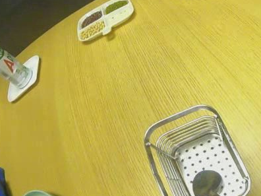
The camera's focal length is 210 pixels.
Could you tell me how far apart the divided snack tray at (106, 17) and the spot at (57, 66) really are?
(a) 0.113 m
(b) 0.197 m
(b) 0.197 m
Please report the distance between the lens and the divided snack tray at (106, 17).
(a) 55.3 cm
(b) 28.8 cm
(a) 55.3 cm
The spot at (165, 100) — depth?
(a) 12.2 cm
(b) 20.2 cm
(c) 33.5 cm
(c) 33.5 cm
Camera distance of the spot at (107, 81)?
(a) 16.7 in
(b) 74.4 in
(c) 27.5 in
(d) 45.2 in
(a) 16.7 in
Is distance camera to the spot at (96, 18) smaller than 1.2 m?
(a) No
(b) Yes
(b) Yes
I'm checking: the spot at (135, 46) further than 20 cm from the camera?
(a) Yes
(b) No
(a) Yes
